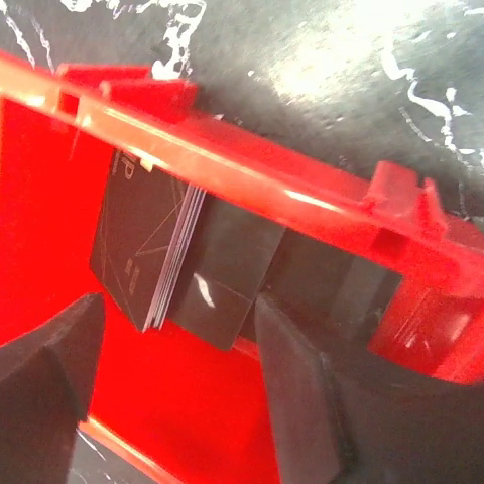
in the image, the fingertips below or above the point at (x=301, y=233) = Below.
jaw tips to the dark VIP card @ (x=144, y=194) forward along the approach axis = 53 millimeters.
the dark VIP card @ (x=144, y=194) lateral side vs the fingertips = Left.
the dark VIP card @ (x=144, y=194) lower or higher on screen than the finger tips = Higher.
